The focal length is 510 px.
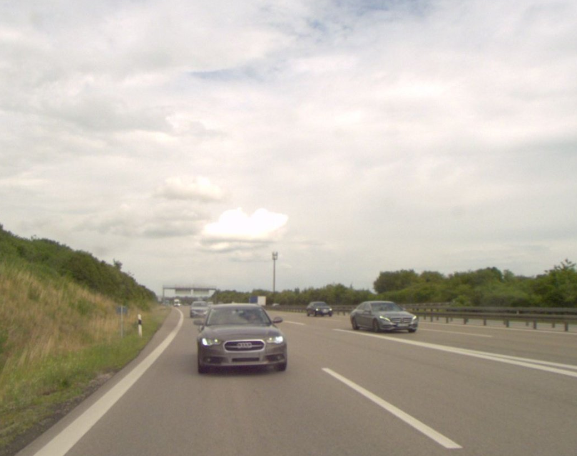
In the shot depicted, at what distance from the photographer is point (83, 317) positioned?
2780cm

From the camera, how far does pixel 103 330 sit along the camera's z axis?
87.0 ft

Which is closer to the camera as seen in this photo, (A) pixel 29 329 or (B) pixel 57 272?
(A) pixel 29 329

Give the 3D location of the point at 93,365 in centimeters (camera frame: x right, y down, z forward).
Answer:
(-501, 347, 1205)

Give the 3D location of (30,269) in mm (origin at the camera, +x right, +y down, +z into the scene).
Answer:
(-18039, 2868, 33226)

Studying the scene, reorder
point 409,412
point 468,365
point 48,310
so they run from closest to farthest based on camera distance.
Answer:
point 409,412, point 468,365, point 48,310

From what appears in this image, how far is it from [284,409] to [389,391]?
7.69 ft

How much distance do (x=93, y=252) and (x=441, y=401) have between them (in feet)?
168

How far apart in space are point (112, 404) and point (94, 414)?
0.77 m

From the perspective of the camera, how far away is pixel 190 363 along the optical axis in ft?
41.8

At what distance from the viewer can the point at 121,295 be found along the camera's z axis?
6375 centimetres

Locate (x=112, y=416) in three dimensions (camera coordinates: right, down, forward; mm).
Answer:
(-2581, 2724, 6782)

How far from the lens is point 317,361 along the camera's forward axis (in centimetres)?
1291

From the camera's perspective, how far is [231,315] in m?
11.9

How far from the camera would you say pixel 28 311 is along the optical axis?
67.4 feet

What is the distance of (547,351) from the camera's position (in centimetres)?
1516

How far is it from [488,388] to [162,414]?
577cm

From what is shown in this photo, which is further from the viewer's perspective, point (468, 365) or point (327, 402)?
point (468, 365)

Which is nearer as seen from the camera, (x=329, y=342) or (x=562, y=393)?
(x=562, y=393)

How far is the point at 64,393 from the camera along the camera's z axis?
8756mm

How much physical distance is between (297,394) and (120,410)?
118 inches

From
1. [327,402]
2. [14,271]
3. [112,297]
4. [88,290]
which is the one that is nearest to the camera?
[327,402]

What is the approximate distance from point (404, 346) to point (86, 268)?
130 feet
